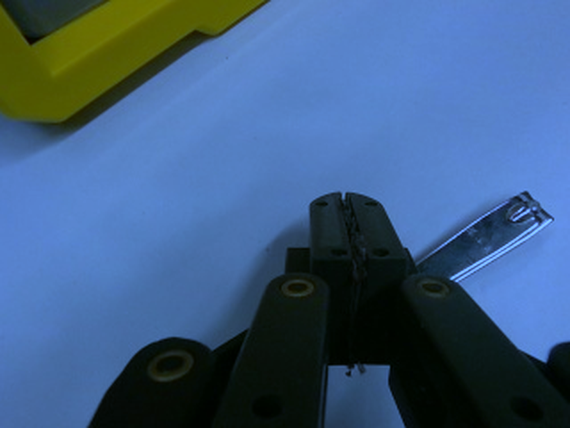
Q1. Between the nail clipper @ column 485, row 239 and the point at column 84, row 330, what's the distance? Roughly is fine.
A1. Approximately 0.11 metres

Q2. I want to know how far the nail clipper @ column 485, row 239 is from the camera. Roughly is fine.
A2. Approximately 0.10 metres

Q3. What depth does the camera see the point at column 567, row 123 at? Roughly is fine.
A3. Approximately 0.13 metres

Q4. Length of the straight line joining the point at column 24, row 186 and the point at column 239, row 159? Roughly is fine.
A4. Approximately 0.07 metres

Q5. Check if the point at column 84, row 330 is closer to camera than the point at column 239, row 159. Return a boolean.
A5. True

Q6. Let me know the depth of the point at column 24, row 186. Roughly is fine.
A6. Approximately 0.13 metres

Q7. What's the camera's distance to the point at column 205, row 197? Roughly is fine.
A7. Approximately 0.12 metres

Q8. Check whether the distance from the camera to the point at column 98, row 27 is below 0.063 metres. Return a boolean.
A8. False

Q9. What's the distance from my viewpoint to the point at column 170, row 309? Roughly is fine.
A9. Approximately 0.11 metres

